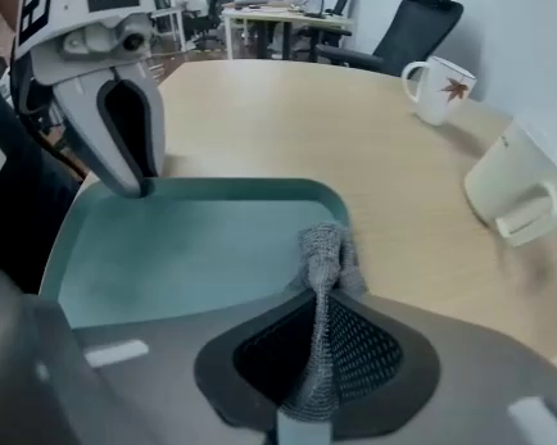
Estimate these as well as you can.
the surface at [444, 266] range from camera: 12 cm
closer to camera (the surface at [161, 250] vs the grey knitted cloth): the grey knitted cloth
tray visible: yes
